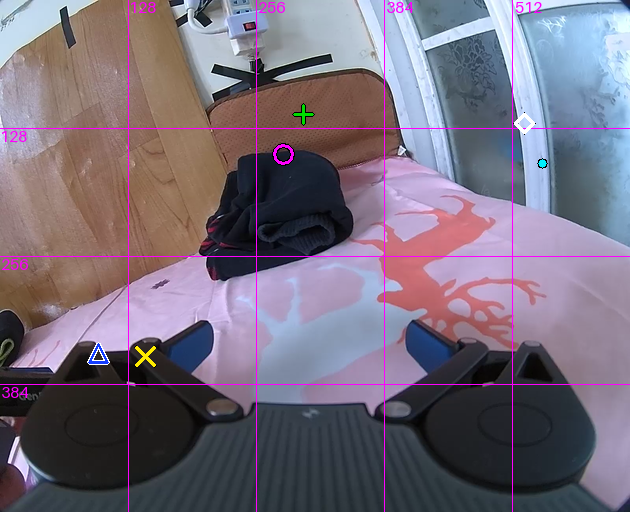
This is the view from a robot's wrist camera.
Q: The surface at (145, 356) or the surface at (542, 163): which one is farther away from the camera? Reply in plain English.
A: The surface at (542, 163).
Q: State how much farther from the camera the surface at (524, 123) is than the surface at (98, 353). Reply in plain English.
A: 18.5 cm, approximately.
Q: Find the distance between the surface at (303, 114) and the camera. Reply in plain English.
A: That's 45.6 cm.
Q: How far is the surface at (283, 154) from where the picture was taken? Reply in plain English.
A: It's 38.7 cm away.
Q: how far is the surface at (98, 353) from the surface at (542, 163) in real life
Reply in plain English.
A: I get 41.7 cm.
